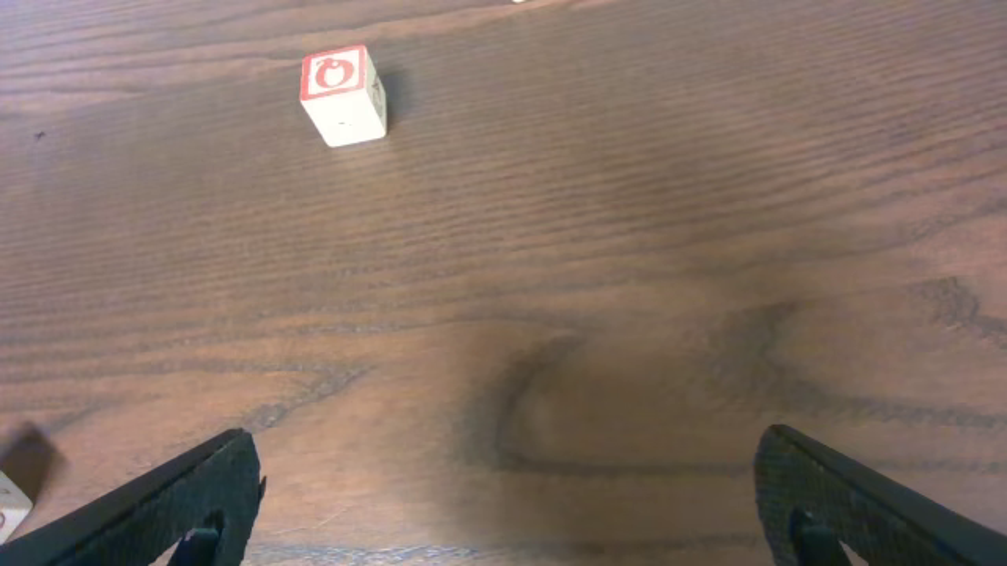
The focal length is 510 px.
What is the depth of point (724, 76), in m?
0.236
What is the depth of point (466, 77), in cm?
25.6
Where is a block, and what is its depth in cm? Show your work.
Position in the image: (343, 104)
Opposite edges: (333, 51), (352, 142)
Span in pixels = √((352 − 333)² + (142 − 51)²) = 93 px
True span ≈ 4.0 cm
Depth = focal length × true span ÷ span in pixels = 510 × 4.0 ÷ 93 = 21.9 cm
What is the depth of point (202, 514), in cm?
7.9
